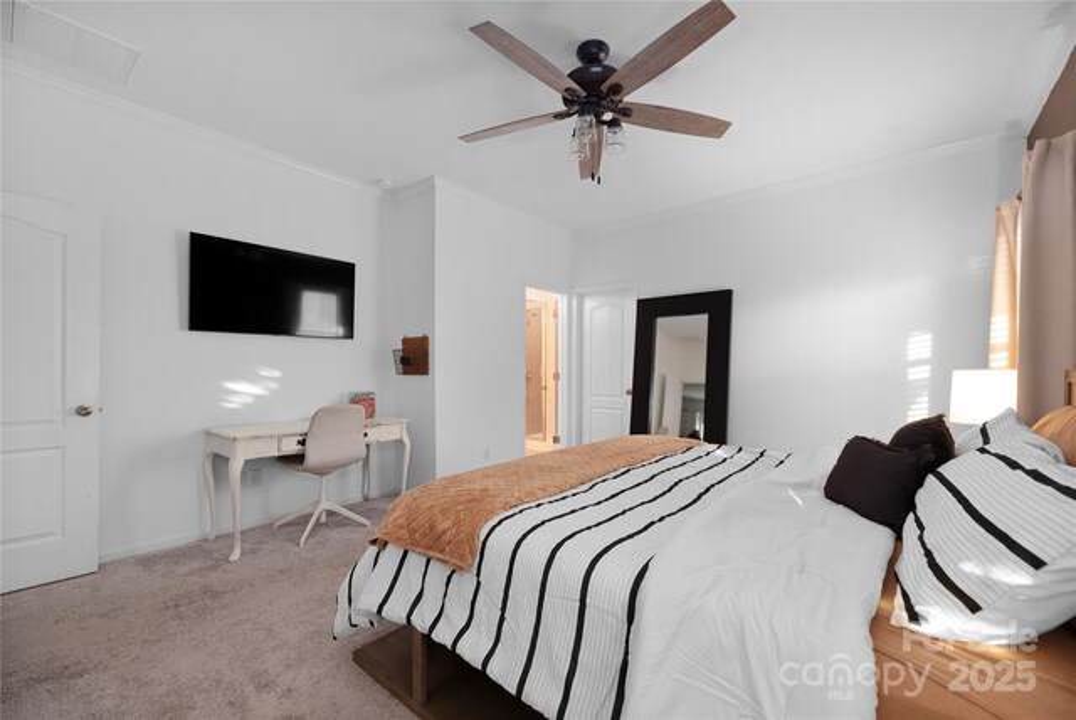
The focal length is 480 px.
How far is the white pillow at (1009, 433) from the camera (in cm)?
164.7
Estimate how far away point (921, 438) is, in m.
1.746
